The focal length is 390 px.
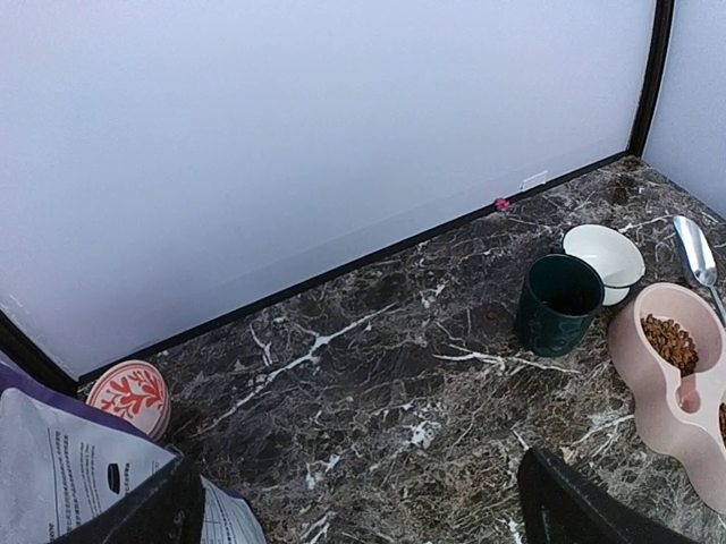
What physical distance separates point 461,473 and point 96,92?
0.502 metres

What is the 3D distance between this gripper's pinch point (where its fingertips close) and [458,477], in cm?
28.6

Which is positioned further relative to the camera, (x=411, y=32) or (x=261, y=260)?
(x=261, y=260)

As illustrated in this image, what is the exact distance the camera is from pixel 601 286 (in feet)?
1.140

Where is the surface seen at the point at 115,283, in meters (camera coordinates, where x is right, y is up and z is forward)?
(-0.294, -0.012, 0.418)

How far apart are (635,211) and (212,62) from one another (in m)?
0.665

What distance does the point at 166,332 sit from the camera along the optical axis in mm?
498

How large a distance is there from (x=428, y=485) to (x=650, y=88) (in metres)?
0.853

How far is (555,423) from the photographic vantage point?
13.49 inches

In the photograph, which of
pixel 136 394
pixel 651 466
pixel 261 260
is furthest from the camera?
pixel 261 260

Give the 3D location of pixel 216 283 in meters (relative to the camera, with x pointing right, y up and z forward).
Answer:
(-0.180, -0.013, 0.487)

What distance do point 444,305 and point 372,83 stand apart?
277mm

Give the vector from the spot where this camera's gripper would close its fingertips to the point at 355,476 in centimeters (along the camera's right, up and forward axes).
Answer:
(-0.1, -14.0, 24.7)

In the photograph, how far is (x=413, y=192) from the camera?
53.3 centimetres

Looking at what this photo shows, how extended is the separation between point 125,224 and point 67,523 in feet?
1.115

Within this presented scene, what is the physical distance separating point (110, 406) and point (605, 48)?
92.3 centimetres

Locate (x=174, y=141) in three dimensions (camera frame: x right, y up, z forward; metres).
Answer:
(-0.184, 0.136, 0.354)

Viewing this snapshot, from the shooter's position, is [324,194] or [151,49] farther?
[324,194]

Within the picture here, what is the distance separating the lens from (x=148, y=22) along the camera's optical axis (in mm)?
270

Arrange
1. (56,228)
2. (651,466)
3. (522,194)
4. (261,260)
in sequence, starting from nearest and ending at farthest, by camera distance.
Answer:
(651,466) → (56,228) → (261,260) → (522,194)

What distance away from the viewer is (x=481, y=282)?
48.5 centimetres

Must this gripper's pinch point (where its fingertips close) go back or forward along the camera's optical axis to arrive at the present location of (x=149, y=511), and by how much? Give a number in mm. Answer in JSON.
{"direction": "back", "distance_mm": 28}

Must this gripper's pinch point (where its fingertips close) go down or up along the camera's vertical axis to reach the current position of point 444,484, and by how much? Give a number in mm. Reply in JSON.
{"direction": "down", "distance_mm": 143}

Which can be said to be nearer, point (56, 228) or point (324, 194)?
point (56, 228)

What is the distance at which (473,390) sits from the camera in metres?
0.386

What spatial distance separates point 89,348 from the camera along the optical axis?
45.7 centimetres

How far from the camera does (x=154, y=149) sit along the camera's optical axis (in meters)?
0.350
